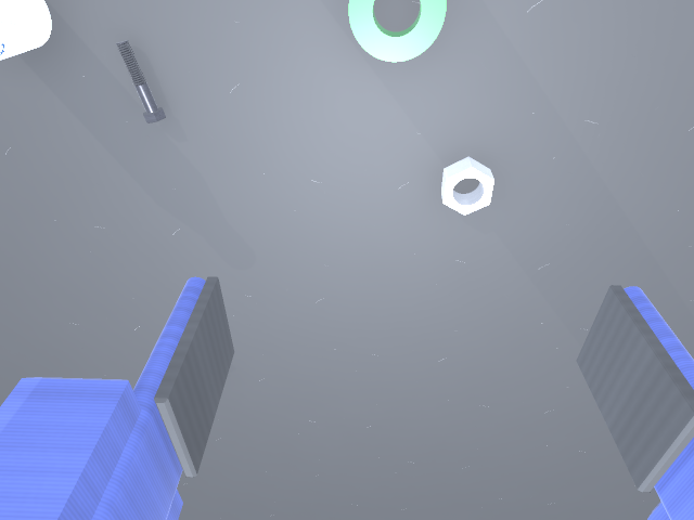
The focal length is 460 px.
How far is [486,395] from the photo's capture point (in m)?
0.550

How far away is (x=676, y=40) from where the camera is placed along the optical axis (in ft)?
1.029

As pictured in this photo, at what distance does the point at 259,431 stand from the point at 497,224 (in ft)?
1.435

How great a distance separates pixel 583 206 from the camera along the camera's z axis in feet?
1.288

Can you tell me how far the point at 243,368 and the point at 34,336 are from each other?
26.0cm

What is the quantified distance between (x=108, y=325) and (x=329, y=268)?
0.925 feet

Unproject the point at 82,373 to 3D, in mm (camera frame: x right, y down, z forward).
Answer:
(-344, 148, 594)

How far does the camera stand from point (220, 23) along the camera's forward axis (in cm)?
33.3

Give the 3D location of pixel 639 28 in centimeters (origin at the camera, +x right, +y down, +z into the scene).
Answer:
(20.0, -15.8, 31.2)

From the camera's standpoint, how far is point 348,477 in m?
0.687

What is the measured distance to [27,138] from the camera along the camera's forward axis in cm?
40.1

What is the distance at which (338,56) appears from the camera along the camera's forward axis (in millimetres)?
339

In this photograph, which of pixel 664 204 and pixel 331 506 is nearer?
pixel 664 204

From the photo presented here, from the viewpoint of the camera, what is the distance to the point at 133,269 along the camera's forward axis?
480mm

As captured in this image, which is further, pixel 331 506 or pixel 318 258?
pixel 331 506

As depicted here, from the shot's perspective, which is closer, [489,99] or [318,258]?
[489,99]

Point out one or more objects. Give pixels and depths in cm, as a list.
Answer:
- bolt (140, 85): 35.3 cm
- nut (471, 197): 38.7 cm

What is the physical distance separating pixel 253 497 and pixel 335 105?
662 mm
